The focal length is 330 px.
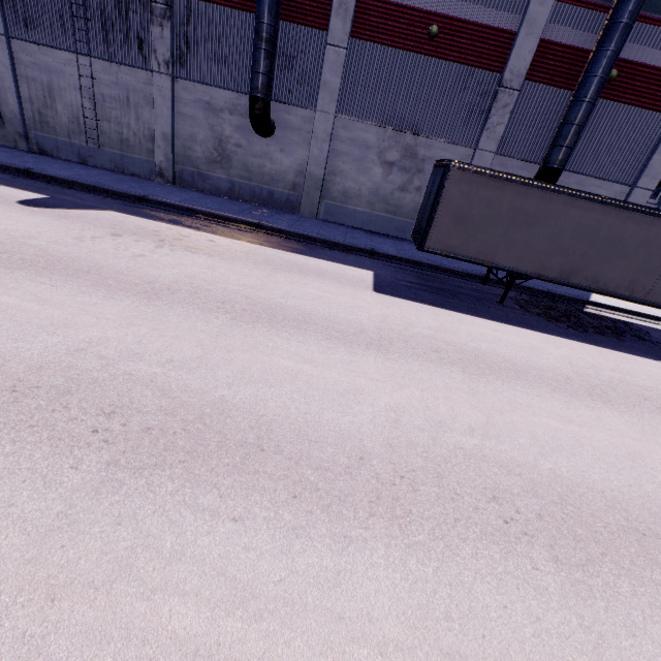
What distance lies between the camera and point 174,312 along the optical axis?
6.66m

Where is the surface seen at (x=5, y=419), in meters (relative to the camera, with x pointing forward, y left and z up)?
(3.78, 3.71, -1.02)

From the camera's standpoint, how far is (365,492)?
12.9ft

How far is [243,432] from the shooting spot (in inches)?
171

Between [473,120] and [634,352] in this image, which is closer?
[634,352]

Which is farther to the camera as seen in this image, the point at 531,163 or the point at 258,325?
the point at 531,163

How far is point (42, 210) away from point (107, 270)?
5451 mm

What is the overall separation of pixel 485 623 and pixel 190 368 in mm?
4741

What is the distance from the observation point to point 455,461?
468cm

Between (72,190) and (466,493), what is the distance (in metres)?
17.3

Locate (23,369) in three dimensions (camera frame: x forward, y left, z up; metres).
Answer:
(4.50, 4.18, -0.53)

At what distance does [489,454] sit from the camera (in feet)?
16.2

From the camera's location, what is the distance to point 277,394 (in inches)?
202

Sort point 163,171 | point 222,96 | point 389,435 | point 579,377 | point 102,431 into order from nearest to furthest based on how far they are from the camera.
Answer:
1. point 102,431
2. point 389,435
3. point 579,377
4. point 222,96
5. point 163,171

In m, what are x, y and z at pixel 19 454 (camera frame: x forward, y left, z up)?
(3.45, 3.25, -1.30)

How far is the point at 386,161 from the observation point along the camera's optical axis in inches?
662

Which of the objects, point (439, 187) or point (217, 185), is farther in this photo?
point (217, 185)

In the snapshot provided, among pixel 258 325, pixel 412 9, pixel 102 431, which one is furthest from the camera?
pixel 412 9

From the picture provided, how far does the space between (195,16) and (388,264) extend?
14316mm

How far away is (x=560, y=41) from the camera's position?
46.6 ft

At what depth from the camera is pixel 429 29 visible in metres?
14.3

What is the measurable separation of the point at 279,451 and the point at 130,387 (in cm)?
230

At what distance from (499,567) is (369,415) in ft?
7.71
